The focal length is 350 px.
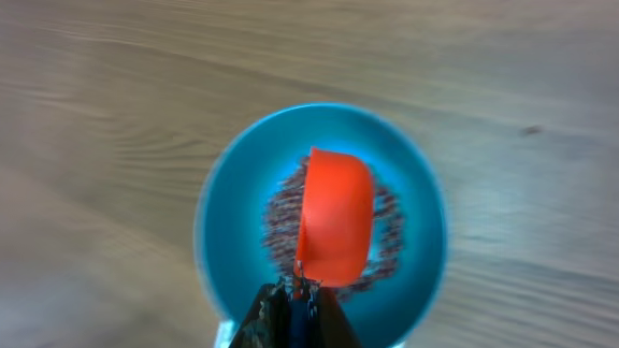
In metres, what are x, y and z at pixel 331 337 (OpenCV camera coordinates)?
(0.004, 0.031, 0.065)

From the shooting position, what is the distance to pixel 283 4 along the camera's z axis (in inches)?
14.84

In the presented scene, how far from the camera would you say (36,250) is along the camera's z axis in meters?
0.434

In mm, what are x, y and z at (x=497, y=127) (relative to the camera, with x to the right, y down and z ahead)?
(157, -39, 291)

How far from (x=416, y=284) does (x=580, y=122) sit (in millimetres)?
185

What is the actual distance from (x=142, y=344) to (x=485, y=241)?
35.3 cm

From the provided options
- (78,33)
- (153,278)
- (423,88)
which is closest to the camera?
(423,88)

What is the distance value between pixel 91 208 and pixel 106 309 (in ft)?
0.393

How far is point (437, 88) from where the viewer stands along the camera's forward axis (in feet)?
1.020

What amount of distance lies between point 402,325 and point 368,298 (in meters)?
0.053

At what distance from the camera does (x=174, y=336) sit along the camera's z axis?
1.161ft

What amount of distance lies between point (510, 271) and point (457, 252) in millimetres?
41

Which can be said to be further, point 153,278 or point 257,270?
point 153,278

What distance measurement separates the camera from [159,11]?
1.420 feet

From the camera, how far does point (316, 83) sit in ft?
1.145

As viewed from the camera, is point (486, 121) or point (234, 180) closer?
point (234, 180)

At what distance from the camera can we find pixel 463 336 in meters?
0.274

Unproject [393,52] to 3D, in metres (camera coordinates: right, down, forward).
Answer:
(0.080, -0.115, 0.329)

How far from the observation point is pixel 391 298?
248mm

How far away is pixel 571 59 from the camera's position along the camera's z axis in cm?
28.1

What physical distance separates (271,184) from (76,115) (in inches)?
12.79

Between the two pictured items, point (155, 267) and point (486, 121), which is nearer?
point (486, 121)

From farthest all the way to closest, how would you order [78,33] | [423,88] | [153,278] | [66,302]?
[78,33] → [66,302] → [153,278] → [423,88]
